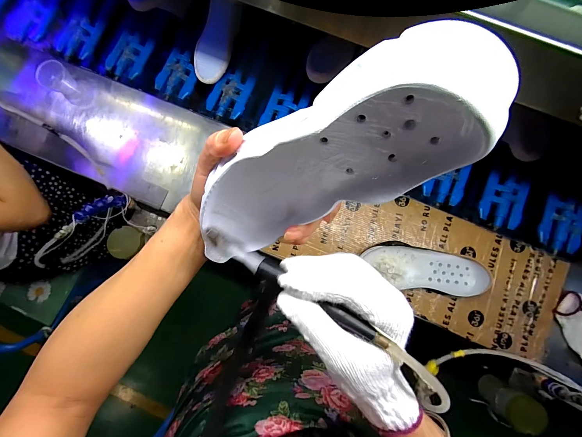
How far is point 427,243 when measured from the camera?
1.971 ft

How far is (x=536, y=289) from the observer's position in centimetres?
56.8

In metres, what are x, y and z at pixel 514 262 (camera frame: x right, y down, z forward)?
(0.462, 0.091, 0.578)

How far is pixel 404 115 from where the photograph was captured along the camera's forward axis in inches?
5.78

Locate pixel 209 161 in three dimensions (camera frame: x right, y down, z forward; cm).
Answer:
(-6.3, -4.4, 21.6)

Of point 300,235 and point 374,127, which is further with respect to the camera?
point 300,235

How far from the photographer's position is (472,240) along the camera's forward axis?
594 millimetres

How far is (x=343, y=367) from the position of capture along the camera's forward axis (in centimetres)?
19.8

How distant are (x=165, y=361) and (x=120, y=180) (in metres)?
1.10

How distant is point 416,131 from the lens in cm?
15.3

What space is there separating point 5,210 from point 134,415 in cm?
118.7

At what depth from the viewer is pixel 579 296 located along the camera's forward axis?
53.8cm

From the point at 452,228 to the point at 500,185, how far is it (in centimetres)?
16.8

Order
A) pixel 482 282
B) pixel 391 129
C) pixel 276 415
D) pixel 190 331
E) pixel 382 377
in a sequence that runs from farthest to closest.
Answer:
pixel 190 331
pixel 482 282
pixel 276 415
pixel 382 377
pixel 391 129

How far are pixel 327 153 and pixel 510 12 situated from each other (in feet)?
1.00

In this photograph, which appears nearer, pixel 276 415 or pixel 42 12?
pixel 276 415

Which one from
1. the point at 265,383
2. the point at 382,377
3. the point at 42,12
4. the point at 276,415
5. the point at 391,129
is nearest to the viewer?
the point at 391,129

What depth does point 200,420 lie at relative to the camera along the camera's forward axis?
1.072ft

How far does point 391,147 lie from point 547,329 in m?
0.65

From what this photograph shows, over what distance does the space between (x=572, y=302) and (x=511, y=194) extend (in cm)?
23.8

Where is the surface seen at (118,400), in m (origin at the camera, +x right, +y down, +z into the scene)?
(-0.769, 0.811, 1.248)

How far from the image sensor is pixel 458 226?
1.947 feet

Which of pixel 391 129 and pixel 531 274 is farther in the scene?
pixel 531 274
